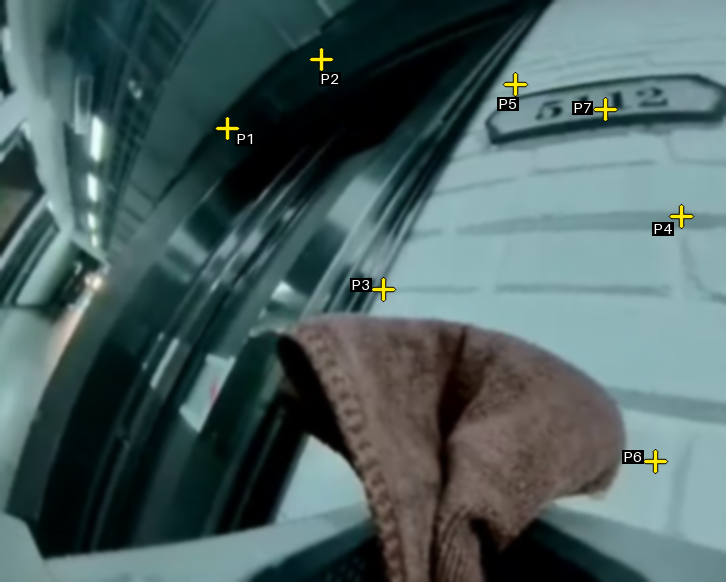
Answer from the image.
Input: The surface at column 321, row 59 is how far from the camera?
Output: 197.9 cm.
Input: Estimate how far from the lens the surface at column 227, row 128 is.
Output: 239.4 cm.
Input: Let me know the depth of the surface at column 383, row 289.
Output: 28.3 cm.
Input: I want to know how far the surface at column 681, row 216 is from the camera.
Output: 14.1 cm.
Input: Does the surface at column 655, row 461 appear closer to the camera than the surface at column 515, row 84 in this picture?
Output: Yes.
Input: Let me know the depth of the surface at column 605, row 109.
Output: 24.3 cm.
